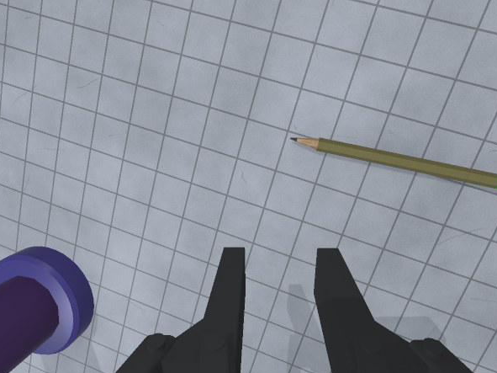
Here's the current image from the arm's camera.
the pencil @ 414,164 offset from the gripper tips along pointing direction: 72 millimeters
tip-to-spot at 170,295 offset: 78 millimeters to the left, 96 millimeters down, 90 millimeters forward
end effector line-up move for the spot at 13,55: 194 millimeters to the left, 82 millimeters up
the spot at 13,55 offset from the gripper tips along pointing direction: 141 millimeters
remaining stroke from the gripper tips to the spot at 100,311: 97 millimeters
EE vertical move in image to aim at the pencil @ 414,164: up
the spot at 100,311 left or right of hand: left
